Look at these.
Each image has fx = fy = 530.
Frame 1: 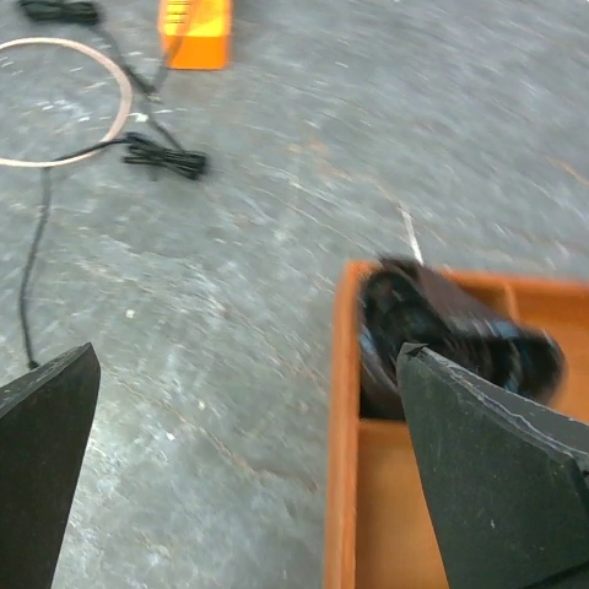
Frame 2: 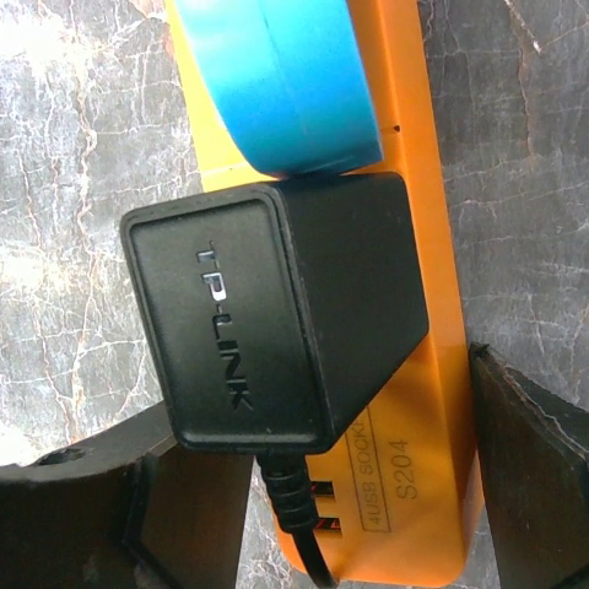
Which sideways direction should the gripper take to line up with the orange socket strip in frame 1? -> Left
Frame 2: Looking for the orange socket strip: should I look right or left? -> Right
